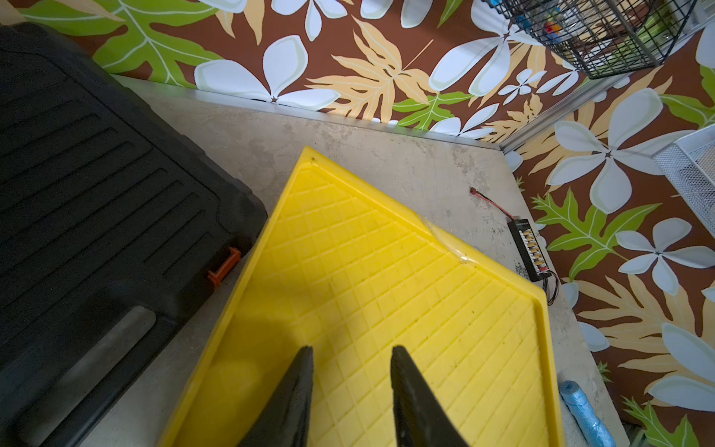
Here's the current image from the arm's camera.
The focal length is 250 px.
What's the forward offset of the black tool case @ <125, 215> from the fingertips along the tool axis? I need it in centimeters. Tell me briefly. Around 12.0 cm forward.
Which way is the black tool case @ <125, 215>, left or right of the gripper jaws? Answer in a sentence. That's left.
